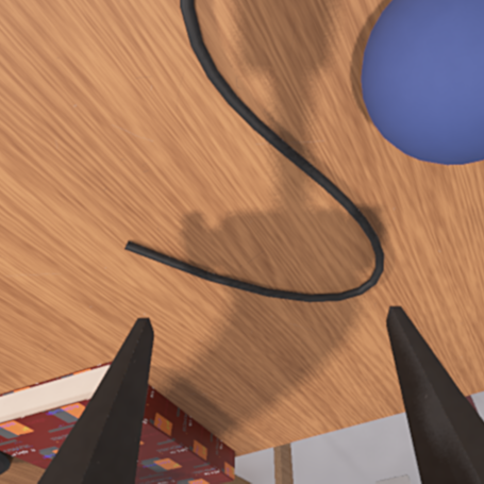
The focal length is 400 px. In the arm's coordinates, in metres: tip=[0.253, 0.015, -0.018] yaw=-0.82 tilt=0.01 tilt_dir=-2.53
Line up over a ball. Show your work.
Ball: at (467, 64)
Spot straight below the gripper: (264, 172)
Gap right in the image ~ 0.050 m
Gap up in the image ~ 0.062 m
Image right, in the arm's axes = (cos(yaw), sin(yaw)) = (cos(-0.82), sin(-0.82)) = (0.682, -0.731)
Image up, in the arm's axes = (-sin(yaw), cos(yaw)) = (0.731, 0.682)
Move = gap right * image right + gap up * image up = 0.050 * (0.682, -0.731) + 0.062 * (0.731, 0.682) = (0.079, 0.006) m
Target = tip + move = (0.253, 0.015) + (0.079, 0.006) = (0.332, 0.021) m
Length of the move = sqrt(0.079**2 + 0.006**2) = 0.079 m
Lined up already (within 0.02 m)? 0.079 >= 0.02, so no
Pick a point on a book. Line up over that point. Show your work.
Book: at (61, 401)
Spot straight below the gripper: (264, 172)
Gap right in the image ~ -0.140 m
Gap up in the image ~ -0.158 m
Image right, in the arm's axes = (cos(yaw), sin(yaw)) = (cos(-0.82), sin(-0.82)) = (0.682, -0.731)
Image up, in the arm's axes = (-sin(yaw), cos(yaw)) = (0.731, 0.682)
Move = gap right * image right + gap up * image up = -0.140 * (0.682, -0.731) + (-0.158) * (0.731, 0.682) = (-0.211, -0.005) m
Target = tip + move = (0.253, 0.015) + (-0.211, -0.005) = (0.042, 0.010) m
Length of the move = sqrt((-0.211)**2 + (-0.005)**2) = 0.211 m
Lined up already (within 0.02 m)? 0.211 >= 0.02, so no
